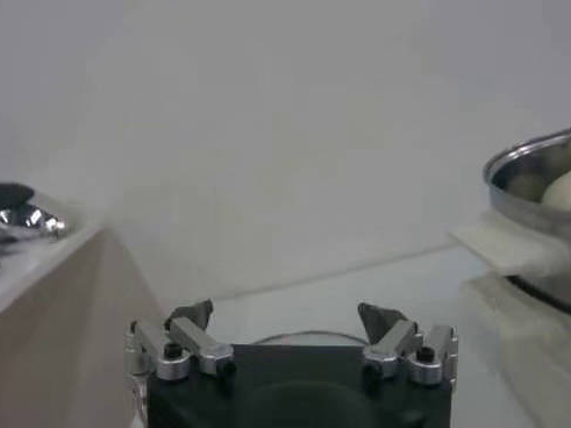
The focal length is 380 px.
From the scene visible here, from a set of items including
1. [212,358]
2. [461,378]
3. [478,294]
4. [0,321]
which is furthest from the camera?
[0,321]

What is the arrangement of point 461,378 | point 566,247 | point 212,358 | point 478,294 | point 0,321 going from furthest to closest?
point 0,321 > point 461,378 > point 478,294 > point 566,247 > point 212,358

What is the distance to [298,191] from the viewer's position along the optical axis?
2.060ft

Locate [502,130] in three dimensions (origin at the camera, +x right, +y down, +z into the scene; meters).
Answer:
(0.339, -0.130, 0.604)

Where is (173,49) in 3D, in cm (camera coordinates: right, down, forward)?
(-16.2, -23.8, 54.8)

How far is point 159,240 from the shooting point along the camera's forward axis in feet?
2.122

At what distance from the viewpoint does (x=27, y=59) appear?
0.544 metres

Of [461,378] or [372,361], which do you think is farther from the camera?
[461,378]

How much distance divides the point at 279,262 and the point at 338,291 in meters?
0.115

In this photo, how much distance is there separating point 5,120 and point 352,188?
554mm

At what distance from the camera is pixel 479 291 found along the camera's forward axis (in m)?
0.329

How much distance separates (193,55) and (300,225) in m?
0.311

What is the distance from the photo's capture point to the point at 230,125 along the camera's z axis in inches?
23.15

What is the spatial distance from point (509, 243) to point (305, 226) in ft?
1.317

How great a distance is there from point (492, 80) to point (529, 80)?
56 millimetres

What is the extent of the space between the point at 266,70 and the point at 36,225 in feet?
1.350

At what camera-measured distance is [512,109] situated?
1.947 ft

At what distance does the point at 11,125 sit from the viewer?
574mm

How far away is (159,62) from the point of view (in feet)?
1.814

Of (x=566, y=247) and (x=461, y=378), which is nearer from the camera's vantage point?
(x=566, y=247)

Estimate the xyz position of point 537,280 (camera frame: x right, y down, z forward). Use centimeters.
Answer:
(18.1, 4.8, 27.7)

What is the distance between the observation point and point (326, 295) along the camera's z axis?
0.620 metres

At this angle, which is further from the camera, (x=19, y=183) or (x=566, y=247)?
(x=19, y=183)
